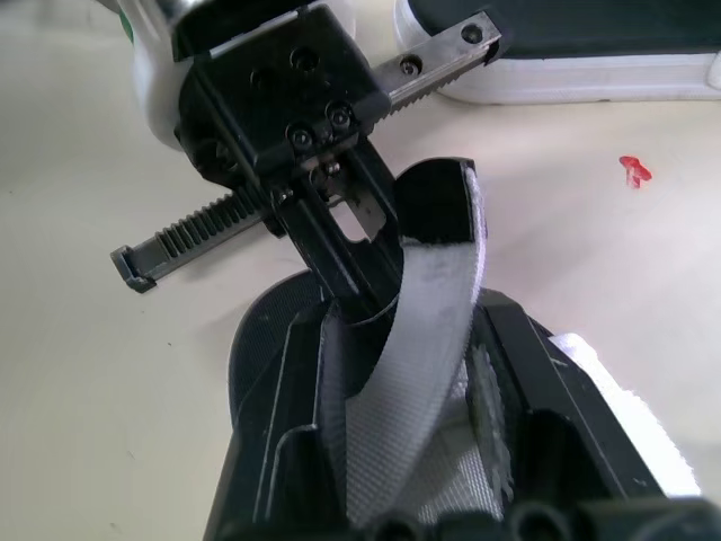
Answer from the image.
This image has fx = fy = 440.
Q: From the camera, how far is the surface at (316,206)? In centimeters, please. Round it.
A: roughly 10 cm
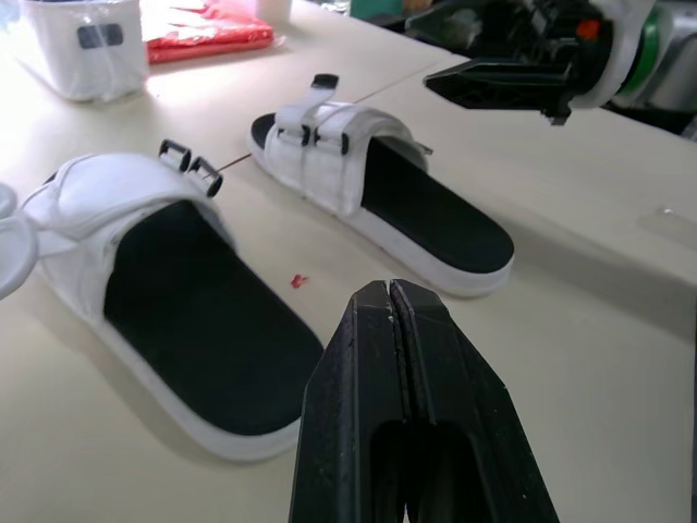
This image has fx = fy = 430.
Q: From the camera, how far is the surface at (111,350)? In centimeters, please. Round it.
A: roughly 22 cm
